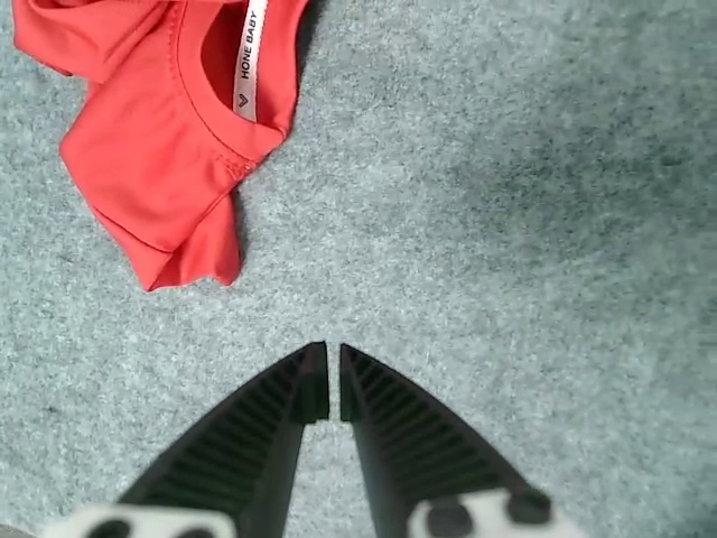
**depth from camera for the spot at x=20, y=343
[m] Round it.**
0.26

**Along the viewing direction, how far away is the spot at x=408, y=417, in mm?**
103

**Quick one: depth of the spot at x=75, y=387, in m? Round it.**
0.26

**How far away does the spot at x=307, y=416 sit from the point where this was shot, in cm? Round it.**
12

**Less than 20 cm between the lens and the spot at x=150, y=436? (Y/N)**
N

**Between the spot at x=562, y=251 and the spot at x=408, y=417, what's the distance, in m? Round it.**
0.12

